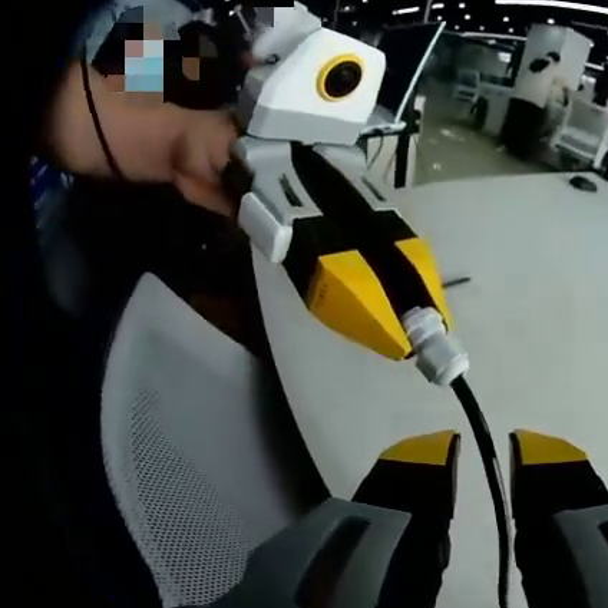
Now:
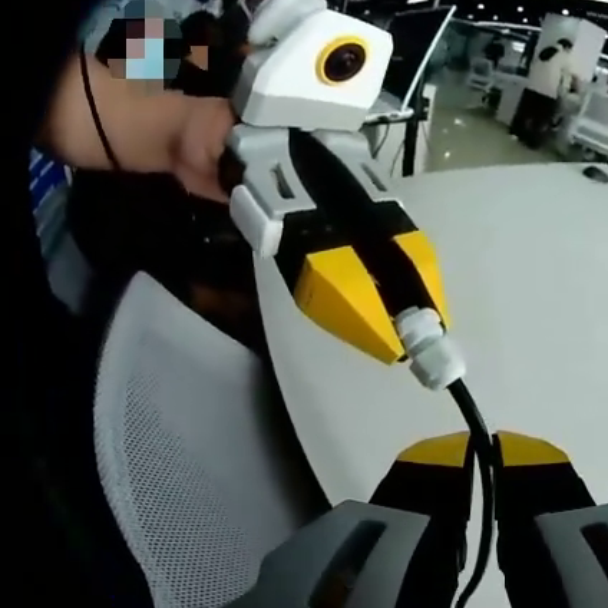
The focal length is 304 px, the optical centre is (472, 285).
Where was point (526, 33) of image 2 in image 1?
[512, 43]
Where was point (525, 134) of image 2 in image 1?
[514, 145]
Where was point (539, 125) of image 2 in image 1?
[528, 136]
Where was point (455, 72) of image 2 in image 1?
[443, 83]
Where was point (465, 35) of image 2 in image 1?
[452, 46]
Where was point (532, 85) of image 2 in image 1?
[518, 95]
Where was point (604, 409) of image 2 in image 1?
[594, 405]
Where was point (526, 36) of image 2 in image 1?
[512, 46]
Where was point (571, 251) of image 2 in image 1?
[559, 258]
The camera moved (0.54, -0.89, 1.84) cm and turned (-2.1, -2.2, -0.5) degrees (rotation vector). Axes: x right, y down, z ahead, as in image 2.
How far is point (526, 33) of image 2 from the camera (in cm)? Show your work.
In image 1: (512, 43)
Lens distortion: too large to triangulate
Depth by eye ≈ 380.5 cm
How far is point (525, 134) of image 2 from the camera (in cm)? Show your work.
In image 1: (514, 145)
Lens distortion: too large to triangulate
Depth by eye ≈ 329.9 cm
